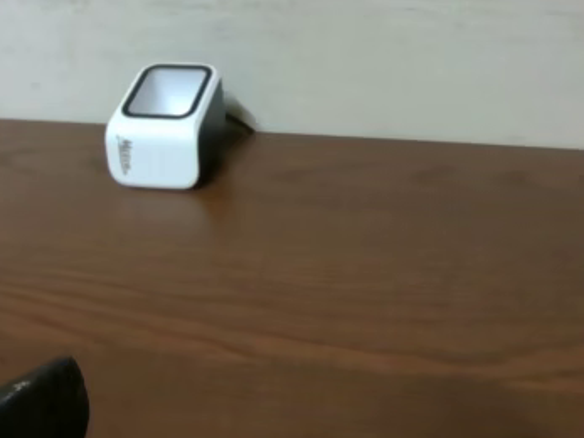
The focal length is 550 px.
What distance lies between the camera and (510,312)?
0.355m

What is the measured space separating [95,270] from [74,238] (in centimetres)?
5.3

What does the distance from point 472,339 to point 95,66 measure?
51.5 centimetres

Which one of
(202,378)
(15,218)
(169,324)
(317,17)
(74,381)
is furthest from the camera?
(317,17)

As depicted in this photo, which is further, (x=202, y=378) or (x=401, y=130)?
(x=401, y=130)

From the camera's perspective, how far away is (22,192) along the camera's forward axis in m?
0.536

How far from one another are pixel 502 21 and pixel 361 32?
14.2cm

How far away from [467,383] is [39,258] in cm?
33.0

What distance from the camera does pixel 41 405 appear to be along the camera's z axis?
8.6 centimetres

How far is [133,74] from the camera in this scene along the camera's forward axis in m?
0.634

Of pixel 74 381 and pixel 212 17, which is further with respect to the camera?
pixel 212 17

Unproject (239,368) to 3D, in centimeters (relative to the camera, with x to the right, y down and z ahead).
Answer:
(-3.0, 8.9, 33.4)

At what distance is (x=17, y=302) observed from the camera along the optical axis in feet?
1.312

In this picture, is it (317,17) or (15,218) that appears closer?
(15,218)

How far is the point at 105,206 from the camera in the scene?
0.509 metres

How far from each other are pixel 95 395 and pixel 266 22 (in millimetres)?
398

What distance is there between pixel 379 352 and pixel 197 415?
0.111m

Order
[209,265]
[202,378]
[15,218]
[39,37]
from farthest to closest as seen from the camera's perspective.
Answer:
[39,37], [15,218], [209,265], [202,378]

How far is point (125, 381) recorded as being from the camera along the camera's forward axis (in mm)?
331

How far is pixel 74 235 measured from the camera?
0.470m

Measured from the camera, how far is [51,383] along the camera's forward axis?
0.091 m

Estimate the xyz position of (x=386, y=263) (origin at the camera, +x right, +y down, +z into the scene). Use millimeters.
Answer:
(72, 34, 410)

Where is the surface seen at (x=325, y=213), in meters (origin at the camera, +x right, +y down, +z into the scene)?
(0.031, -0.005, 0.476)
